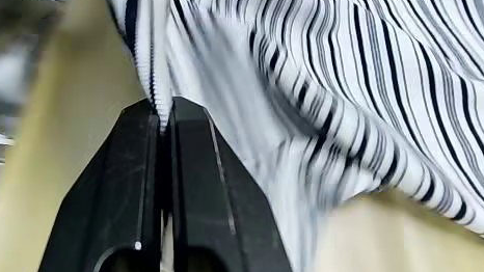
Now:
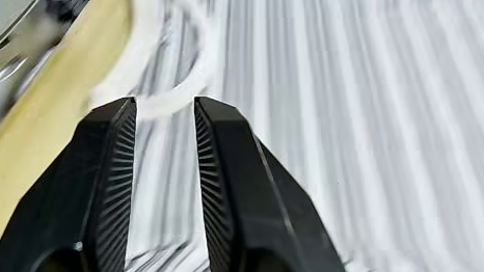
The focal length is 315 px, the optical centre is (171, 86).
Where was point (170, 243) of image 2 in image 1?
hidden
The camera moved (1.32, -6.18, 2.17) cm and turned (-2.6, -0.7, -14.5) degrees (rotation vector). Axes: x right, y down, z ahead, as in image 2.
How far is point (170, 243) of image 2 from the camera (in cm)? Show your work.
Same point in image 1: hidden, so can't triangulate
Depth by eye ≈ 17.7 cm
